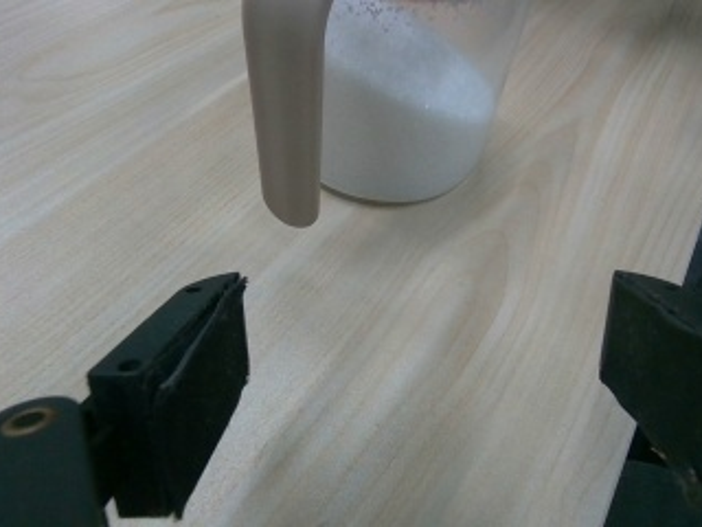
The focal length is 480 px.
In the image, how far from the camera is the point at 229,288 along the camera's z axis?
92 millimetres

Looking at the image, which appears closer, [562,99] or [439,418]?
[439,418]

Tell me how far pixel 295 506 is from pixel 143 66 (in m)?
0.19

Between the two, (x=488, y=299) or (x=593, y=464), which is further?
(x=488, y=299)

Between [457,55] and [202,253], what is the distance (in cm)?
9.8

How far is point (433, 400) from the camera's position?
0.13 m

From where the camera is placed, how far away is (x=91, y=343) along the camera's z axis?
140 mm

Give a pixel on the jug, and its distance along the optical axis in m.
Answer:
(404, 99), 0.135 m

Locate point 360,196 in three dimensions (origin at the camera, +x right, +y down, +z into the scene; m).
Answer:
(0.004, -0.024, 0.168)

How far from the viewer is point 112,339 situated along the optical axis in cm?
14.1

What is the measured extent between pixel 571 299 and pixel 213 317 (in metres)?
0.12

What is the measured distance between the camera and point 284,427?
126 millimetres

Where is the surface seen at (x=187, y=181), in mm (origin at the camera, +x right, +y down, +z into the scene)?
(-59, -30, 176)

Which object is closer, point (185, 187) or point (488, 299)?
point (488, 299)

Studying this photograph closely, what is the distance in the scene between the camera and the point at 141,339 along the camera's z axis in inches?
2.89

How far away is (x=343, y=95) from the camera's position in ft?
0.45

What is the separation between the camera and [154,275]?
6.04 inches

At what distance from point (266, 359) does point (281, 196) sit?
0.153 ft
